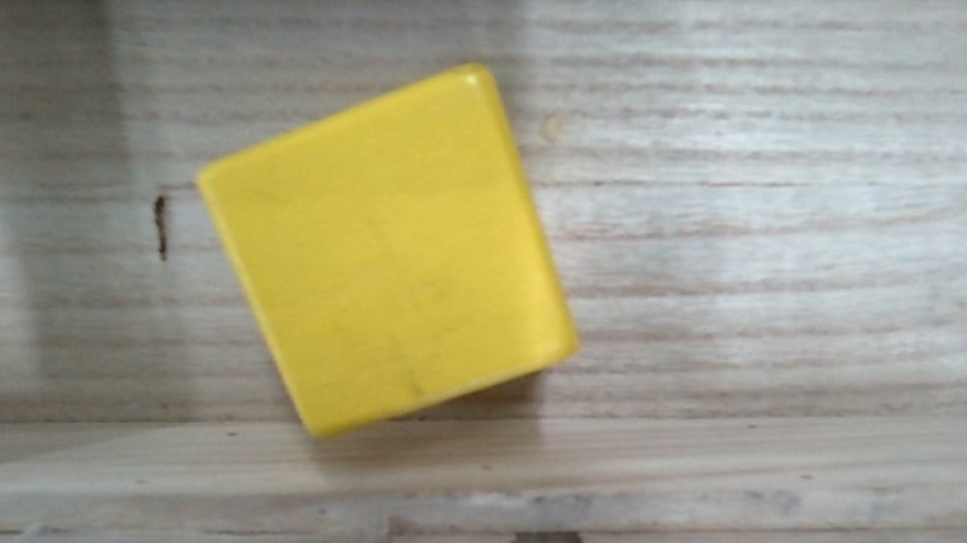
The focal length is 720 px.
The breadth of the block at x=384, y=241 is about 51mm.
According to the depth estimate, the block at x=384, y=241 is 120mm from the camera.
